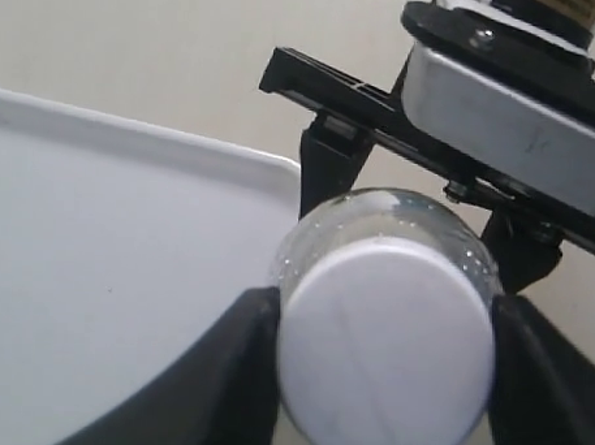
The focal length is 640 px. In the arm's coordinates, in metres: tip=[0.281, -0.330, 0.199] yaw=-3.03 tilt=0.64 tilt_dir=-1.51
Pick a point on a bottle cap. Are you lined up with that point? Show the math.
Bottle cap: at (384, 353)
Where the gripper would land, going straight down: (371, 348)
Gap right in the picture: about -0.002 m
Gap up in the picture: about -0.003 m
Picture right, in the arm's axes = (cos(yaw), sin(yaw)) = (cos(-3.03), sin(-3.03)) = (-0.994, -0.111)
Picture up, in the arm's axes = (-sin(yaw), cos(yaw)) = (0.111, -0.994)
Move = gap right * picture right + gap up * picture up = -0.002 * (-0.994, -0.111) + (-0.003) * (0.111, -0.994) = (0.002, 0.003) m
Target = tip + move = (0.281, -0.330) + (0.002, 0.003) = (0.283, -0.327) m
Distance to move = sqrt(0.002^2 + 0.003^2) = 0.004 m
Lined up (within 0.02 m)? 0.004 < 0.02, so yes
